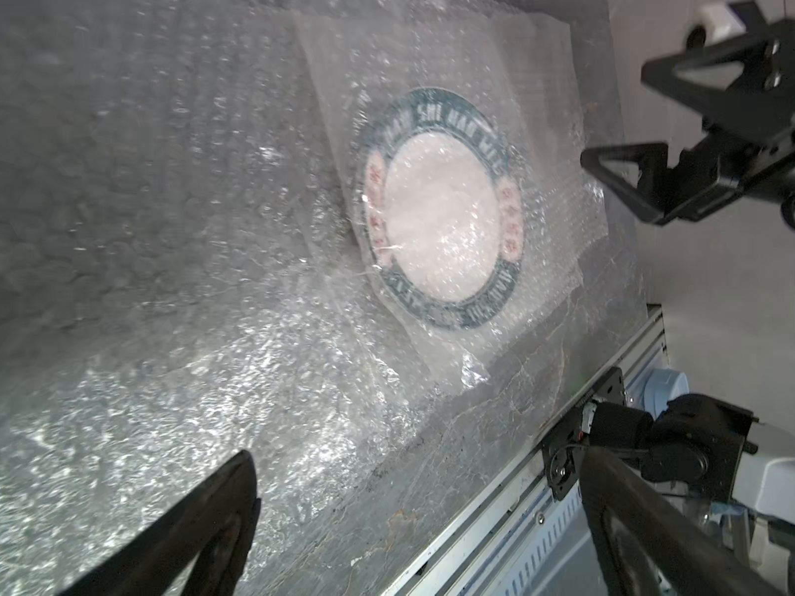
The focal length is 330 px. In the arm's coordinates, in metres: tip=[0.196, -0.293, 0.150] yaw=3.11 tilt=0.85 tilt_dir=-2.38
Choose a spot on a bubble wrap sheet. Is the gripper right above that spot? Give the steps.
Bubble wrap sheet: at (170, 324)
Where the gripper would land: (284, 399)
Error right in the picture ≈ -0.056 m
Error up in the picture ≈ 0.042 m
Picture right, in the arm's axes = (cos(yaw), sin(yaw)) = (cos(3.11), sin(3.11)) = (-1.000, 0.032)
Picture up, in the arm's axes = (-sin(yaw), cos(yaw)) = (-0.032, -1.000)
Move = error right × picture right + error up × picture up = -0.056 × (-1.000, 0.032) + 0.042 × (-0.032, -1.000) = (0.055, -0.044) m
Goal = tip + move = (0.196, -0.293) + (0.055, -0.044) = (0.251, -0.337) m
Distance to move = √(0.055² + (-0.044)²) = 0.070 m
Lined up (within 0.02 m)? 0.070 ≥ 0.02, so no
